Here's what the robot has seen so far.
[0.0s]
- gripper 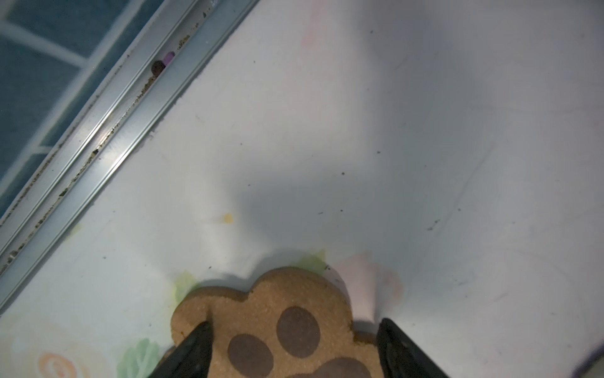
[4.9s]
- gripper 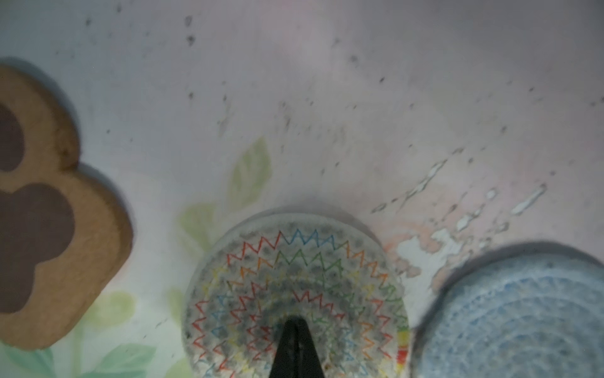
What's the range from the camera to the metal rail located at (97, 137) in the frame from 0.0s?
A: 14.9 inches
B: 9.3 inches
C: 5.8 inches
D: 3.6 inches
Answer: D
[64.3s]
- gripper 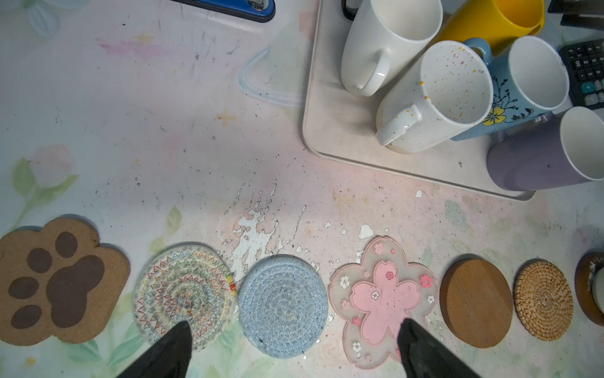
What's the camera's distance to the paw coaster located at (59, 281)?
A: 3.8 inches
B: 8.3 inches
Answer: B
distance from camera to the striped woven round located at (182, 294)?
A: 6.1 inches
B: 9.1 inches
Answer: B
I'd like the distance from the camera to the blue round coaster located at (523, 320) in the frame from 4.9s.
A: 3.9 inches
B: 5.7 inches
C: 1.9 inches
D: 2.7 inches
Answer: A
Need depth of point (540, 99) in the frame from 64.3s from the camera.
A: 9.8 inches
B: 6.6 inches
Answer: A
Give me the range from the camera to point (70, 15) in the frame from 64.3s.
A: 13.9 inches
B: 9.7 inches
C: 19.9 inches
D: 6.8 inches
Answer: B
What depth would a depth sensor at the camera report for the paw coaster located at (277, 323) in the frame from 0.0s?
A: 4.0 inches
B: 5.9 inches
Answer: A
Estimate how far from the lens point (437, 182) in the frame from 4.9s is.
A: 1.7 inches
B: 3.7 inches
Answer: B
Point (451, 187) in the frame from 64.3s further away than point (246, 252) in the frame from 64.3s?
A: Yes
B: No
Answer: A
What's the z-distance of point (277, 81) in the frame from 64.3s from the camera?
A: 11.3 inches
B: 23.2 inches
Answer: A
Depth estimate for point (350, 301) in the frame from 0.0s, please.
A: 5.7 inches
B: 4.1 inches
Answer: B
